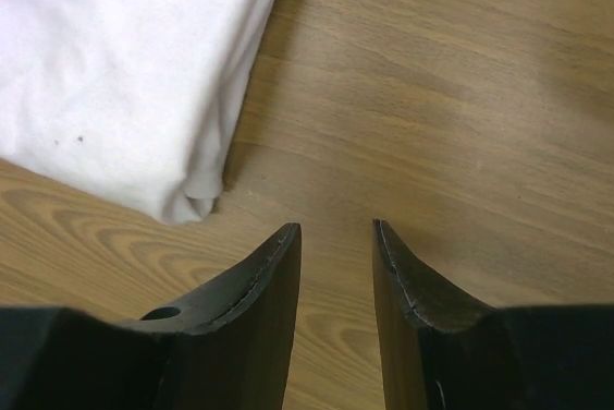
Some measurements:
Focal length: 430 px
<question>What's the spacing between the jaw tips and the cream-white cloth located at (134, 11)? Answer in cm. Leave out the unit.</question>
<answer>13.2</answer>
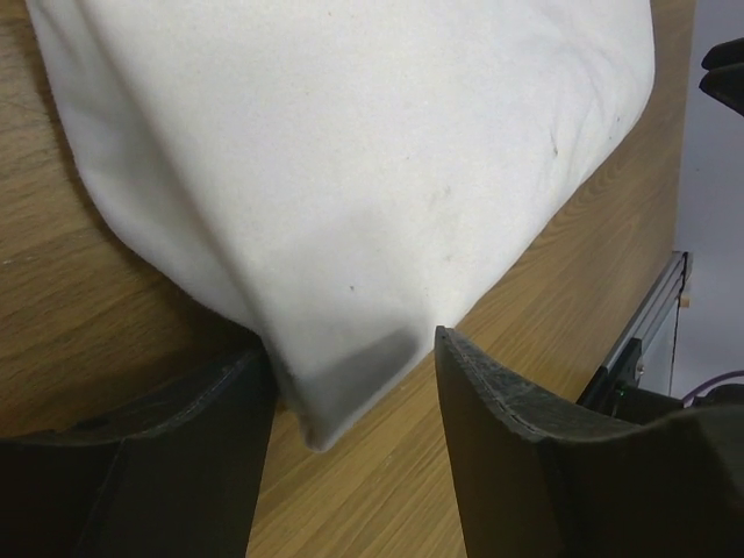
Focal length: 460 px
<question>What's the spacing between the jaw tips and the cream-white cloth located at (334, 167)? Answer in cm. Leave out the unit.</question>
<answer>5.4</answer>
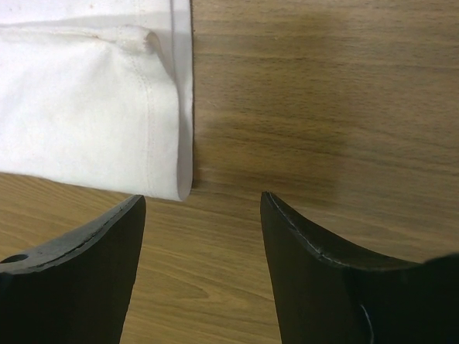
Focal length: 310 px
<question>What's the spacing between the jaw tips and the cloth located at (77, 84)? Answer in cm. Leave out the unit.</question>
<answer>10.2</answer>
